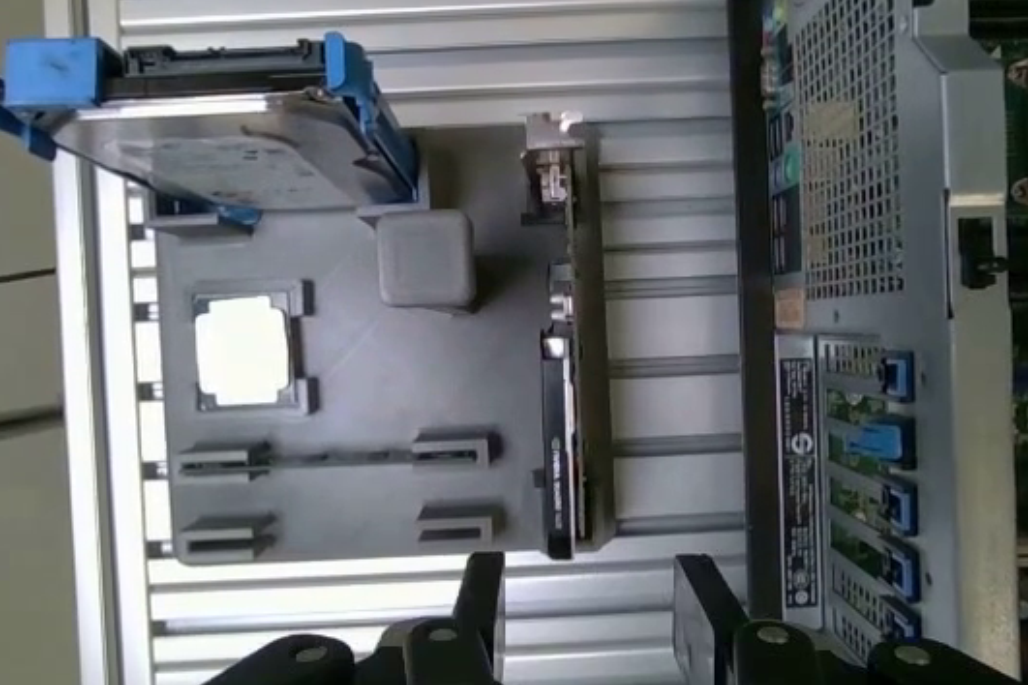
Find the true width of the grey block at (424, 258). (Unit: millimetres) 29
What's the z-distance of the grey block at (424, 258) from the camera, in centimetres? 23.3
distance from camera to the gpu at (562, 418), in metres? 0.299
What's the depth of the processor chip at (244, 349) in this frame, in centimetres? 35.5
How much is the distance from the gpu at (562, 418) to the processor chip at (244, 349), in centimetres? 15.8
